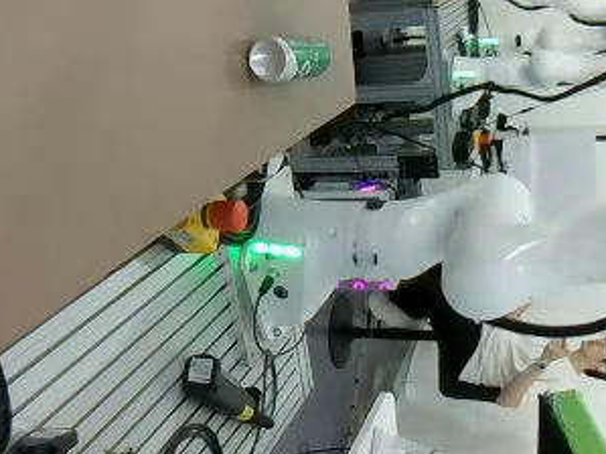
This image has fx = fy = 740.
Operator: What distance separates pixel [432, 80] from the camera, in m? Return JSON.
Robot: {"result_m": 2.528}
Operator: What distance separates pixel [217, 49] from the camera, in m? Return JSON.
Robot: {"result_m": 0.724}
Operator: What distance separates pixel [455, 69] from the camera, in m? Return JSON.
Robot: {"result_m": 2.583}
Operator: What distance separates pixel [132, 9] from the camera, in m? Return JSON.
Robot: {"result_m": 0.582}
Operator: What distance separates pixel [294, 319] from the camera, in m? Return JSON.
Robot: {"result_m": 1.080}
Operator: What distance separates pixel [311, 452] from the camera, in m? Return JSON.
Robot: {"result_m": 3.217}
